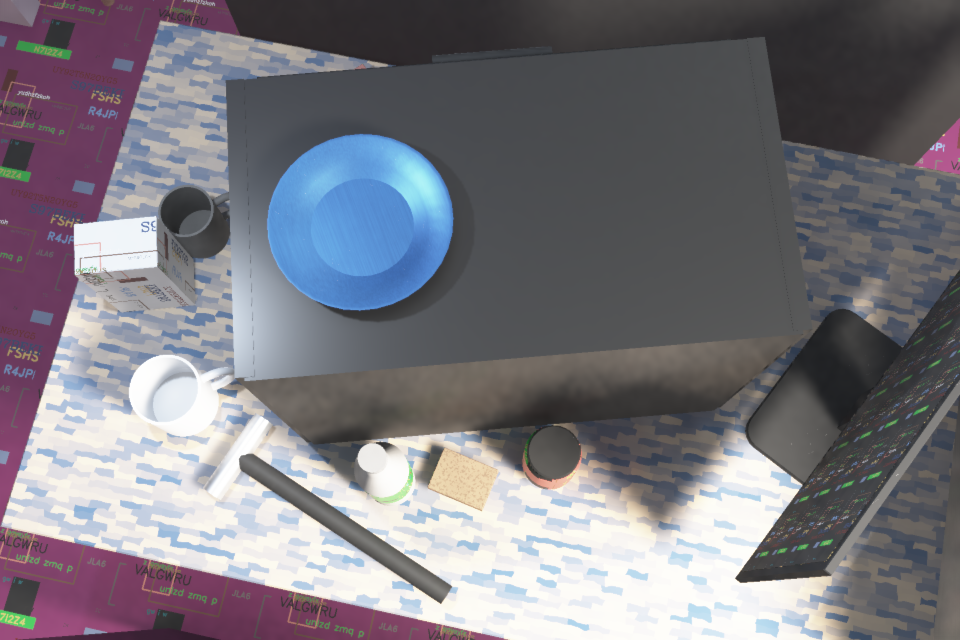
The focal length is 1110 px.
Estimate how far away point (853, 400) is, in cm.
138.2
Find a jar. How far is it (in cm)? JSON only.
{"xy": [551, 457], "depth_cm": 127.0}
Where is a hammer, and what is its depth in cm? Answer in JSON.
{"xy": [316, 508], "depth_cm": 133.8}
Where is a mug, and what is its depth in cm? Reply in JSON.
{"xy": [176, 394], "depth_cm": 139.6}
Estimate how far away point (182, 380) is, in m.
1.400
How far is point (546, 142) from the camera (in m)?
1.043
